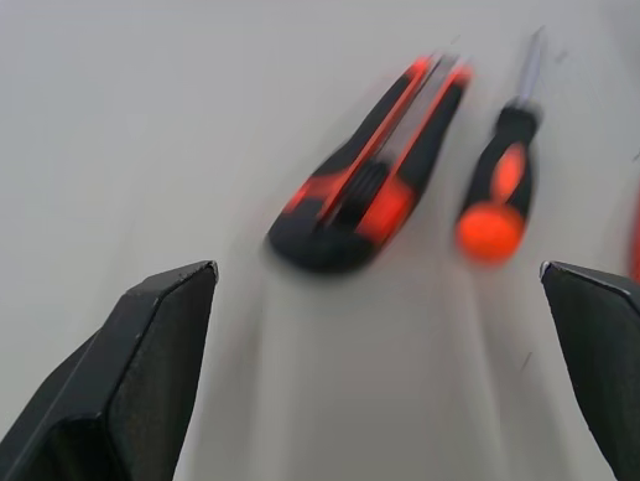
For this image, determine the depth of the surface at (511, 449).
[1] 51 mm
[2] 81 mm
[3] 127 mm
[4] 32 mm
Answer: 3
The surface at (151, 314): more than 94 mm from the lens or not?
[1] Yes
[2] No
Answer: 2
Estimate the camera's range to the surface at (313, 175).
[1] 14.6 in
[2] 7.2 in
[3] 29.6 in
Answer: 2
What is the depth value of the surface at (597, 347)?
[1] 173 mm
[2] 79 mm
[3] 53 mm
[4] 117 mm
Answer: 2
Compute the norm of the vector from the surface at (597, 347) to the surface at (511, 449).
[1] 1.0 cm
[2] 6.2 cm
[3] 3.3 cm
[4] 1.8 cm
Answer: 2
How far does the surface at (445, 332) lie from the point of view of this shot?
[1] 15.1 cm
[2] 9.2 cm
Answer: 1
